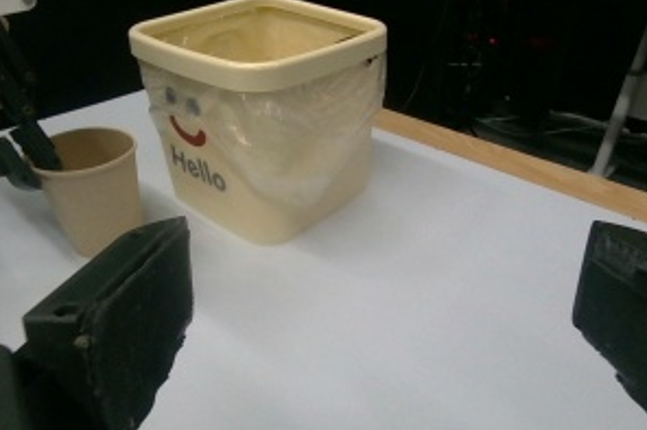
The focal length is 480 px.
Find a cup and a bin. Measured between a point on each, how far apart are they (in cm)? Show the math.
Cup: pixel (90, 190), depth: about 32.5 cm
Bin: pixel (274, 149), depth: about 32.8 cm
Difference across the image: about 12.9 cm
Depth difference = 32.8 - 32.5 = 0.3 cm
Distance = sqrt(difference across the image^2 + depth difference^2) = sqrt(12.9^2 + 0.3^2) = 12.9 cm
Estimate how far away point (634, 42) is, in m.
1.684
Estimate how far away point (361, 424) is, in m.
0.255
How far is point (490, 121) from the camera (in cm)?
205.7
